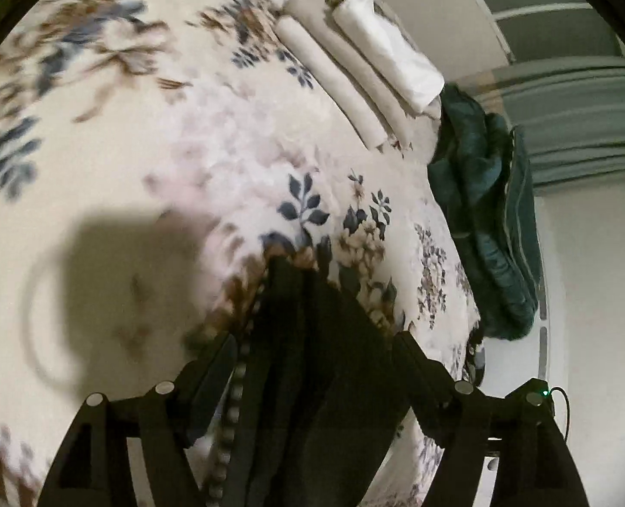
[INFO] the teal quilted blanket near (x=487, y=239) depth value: 24.7 inches
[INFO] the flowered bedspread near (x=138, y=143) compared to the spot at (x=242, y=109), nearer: the flowered bedspread near (x=138, y=143)
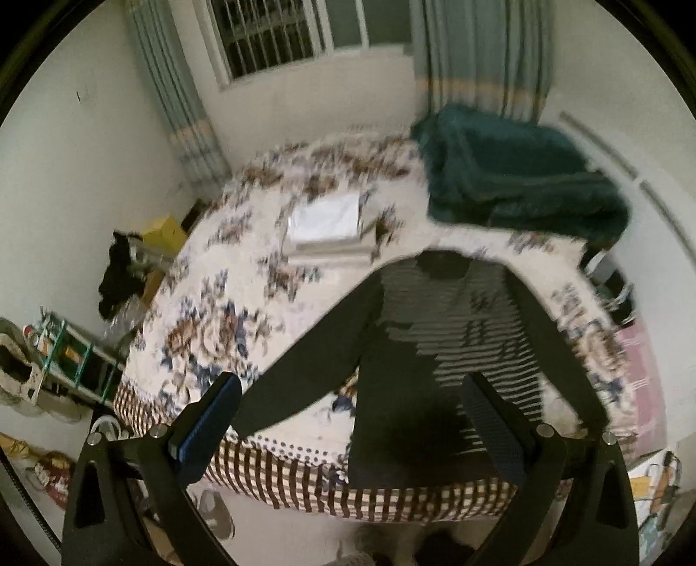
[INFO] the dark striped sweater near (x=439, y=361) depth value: 24.0 inches
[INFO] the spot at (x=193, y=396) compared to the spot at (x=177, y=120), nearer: the spot at (x=193, y=396)
